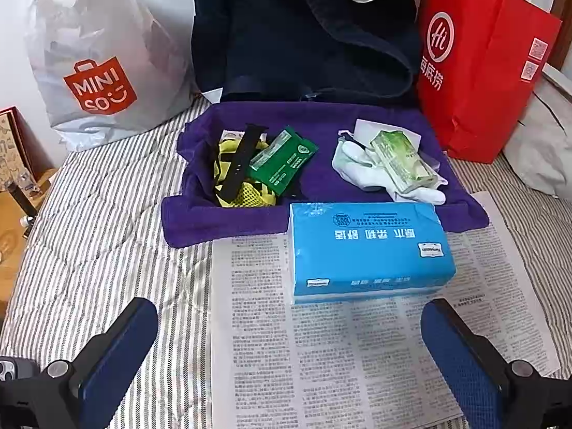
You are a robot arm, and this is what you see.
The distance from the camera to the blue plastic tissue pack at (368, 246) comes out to 278 mm.
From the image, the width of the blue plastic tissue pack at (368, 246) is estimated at 93 mm.
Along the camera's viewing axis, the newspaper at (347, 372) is 258 mm out.
